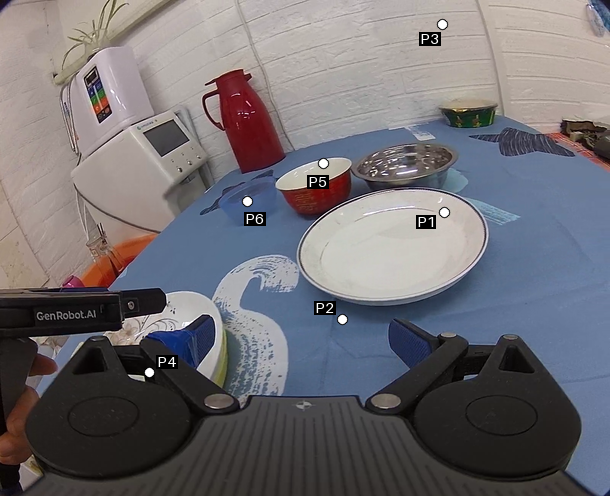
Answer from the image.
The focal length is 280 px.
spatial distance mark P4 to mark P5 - 0.388 m
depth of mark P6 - 0.408 m
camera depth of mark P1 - 0.267 m
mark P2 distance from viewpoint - 0.222 m
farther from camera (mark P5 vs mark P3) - mark P3
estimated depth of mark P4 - 0.074 m
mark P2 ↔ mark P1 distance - 0.153 m
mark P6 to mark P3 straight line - 0.716 m
